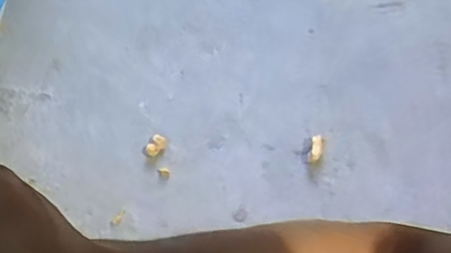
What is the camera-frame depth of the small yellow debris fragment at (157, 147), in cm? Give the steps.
Edge pixels: (163, 135), (149, 157)
Actual size across the view ≈ 3.6 cm
Apparent size = √((163 − 149)² + (157 − 135)²) = 26 px
Focal length ≈ 570 px
Depth = focal length × actual size ÷ apparent size = 570 × 3.6 ÷ 26 = 78.9 cm
